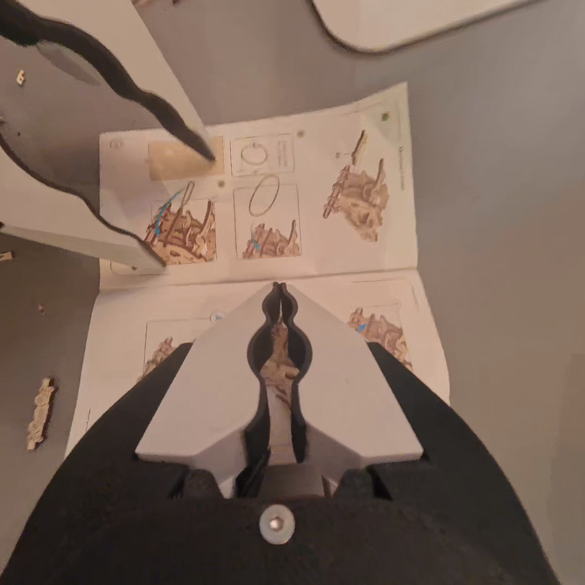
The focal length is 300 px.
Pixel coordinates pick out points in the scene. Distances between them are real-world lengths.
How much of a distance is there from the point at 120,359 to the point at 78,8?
5.22 inches

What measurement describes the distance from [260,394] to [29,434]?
0.135 m

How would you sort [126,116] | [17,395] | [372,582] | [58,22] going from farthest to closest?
[126,116], [17,395], [58,22], [372,582]

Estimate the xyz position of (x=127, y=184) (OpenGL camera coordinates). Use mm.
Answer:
(-90, 58, -166)

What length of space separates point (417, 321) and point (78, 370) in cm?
17.4

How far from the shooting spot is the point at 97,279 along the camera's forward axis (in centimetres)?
15.4

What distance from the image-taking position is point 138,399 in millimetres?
73

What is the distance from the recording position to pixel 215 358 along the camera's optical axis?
0.086 metres

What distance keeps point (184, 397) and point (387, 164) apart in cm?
16.6

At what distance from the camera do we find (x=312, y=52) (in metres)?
0.192

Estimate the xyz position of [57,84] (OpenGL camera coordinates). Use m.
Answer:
(-0.133, 0.117, -0.176)

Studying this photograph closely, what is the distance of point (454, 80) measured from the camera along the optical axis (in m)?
0.195

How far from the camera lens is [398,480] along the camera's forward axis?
0.058 m

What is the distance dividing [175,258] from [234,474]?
118 mm

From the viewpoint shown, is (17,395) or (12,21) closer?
(12,21)

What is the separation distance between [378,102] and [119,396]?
0.215 meters

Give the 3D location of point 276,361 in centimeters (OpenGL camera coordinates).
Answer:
(-0.8, -3.5, -15.0)

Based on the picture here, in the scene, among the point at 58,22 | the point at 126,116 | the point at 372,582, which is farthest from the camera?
the point at 126,116

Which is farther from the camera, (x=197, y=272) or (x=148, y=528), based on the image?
(x=197, y=272)

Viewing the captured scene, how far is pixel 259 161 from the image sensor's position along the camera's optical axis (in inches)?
6.89

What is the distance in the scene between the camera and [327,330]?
0.101 meters

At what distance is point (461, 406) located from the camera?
15.4 centimetres

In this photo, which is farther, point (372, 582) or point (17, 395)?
point (17, 395)
